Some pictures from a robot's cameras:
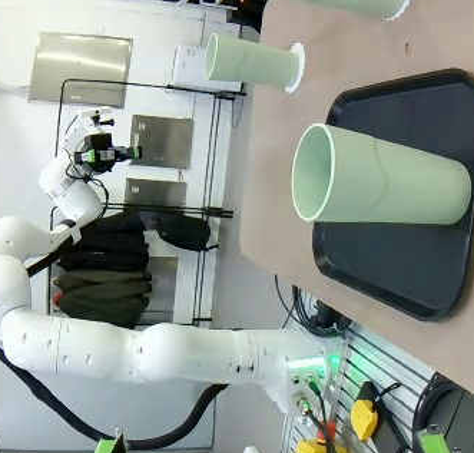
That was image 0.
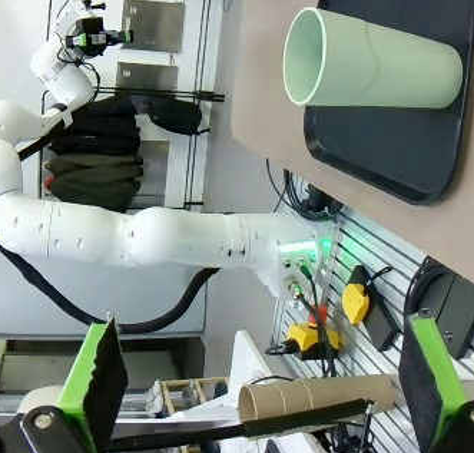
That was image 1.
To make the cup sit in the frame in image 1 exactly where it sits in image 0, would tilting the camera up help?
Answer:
yes
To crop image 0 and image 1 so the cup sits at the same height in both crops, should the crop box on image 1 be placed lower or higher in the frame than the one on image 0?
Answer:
higher
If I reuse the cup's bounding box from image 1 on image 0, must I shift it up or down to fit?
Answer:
down
